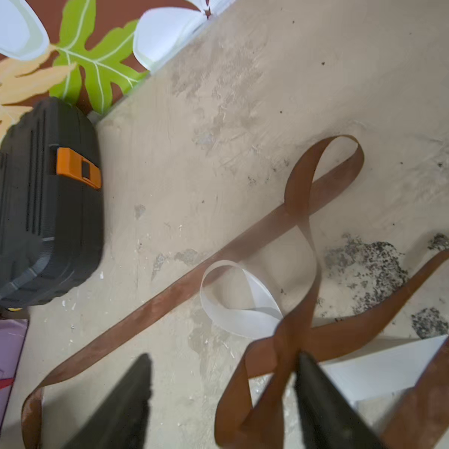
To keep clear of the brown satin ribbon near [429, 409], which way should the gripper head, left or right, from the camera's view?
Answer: left
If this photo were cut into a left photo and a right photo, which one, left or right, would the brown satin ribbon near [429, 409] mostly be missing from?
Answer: left
